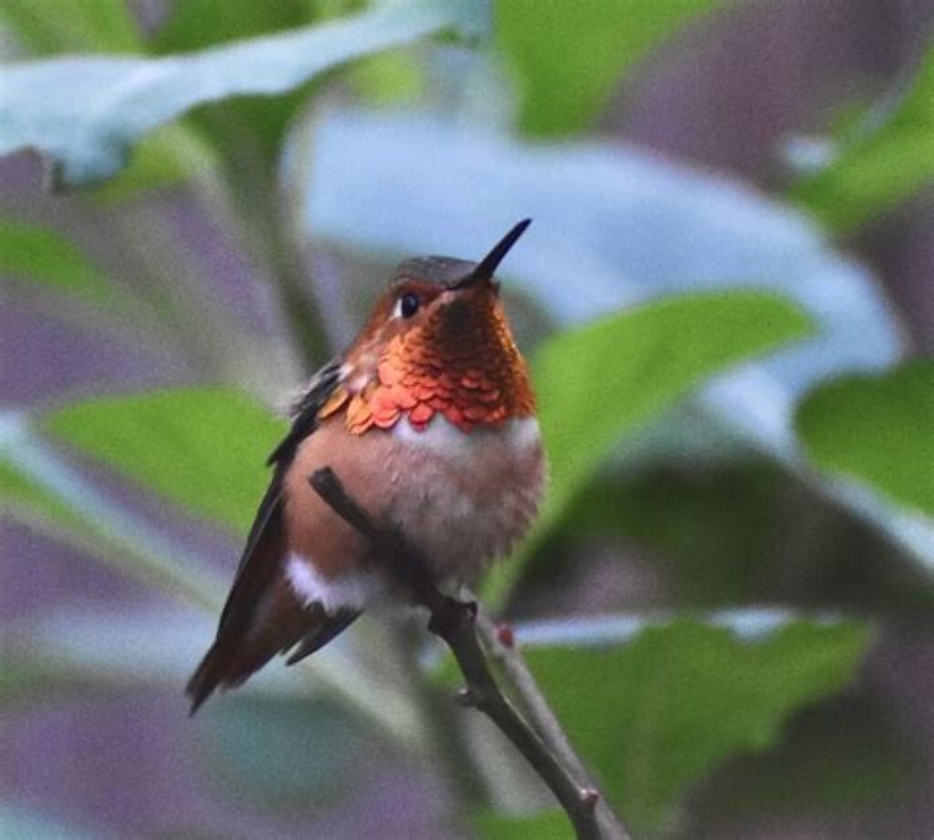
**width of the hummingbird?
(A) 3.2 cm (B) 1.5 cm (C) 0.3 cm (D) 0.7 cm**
(A) 3.2 cm

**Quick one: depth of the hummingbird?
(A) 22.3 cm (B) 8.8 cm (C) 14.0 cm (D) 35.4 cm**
(D) 35.4 cm

